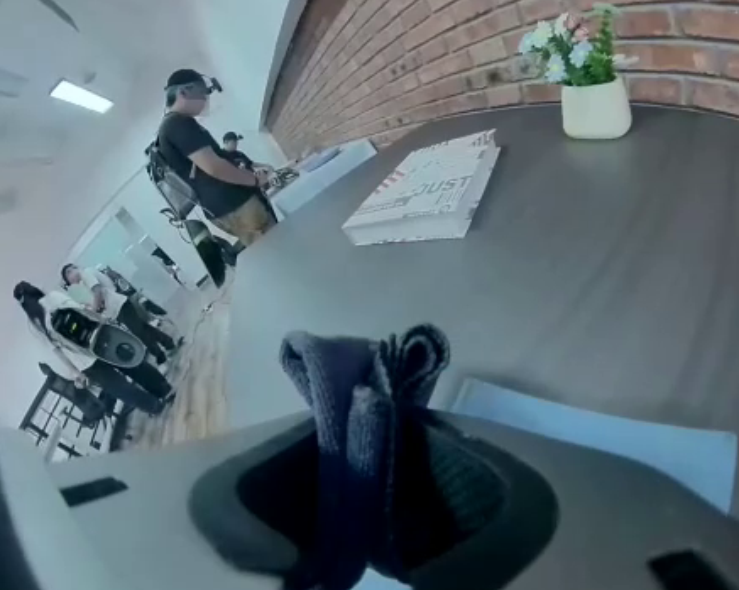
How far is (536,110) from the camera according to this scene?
415 mm

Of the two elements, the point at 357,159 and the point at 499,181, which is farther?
the point at 357,159

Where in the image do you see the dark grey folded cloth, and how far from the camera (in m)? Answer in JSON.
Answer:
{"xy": [350, 418], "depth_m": 0.081}

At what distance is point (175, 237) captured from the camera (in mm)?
3441

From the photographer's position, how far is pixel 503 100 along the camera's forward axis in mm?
504

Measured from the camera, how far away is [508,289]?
0.607 ft

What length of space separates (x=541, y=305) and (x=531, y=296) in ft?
0.04

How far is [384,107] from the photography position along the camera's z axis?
92.2cm

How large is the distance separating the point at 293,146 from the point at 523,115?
288.5cm

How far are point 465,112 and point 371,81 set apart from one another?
0.49m

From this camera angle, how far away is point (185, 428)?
153.0cm

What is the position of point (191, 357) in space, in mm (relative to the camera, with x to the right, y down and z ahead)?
(-1803, 648, 2267)

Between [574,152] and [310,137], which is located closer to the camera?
[574,152]

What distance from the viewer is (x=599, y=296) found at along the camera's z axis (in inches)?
5.46

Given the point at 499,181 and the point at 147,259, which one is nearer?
the point at 499,181

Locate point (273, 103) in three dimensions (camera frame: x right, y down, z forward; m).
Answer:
(-1.003, -1.957, 2.144)

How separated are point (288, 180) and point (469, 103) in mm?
1036

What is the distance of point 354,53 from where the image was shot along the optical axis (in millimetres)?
786
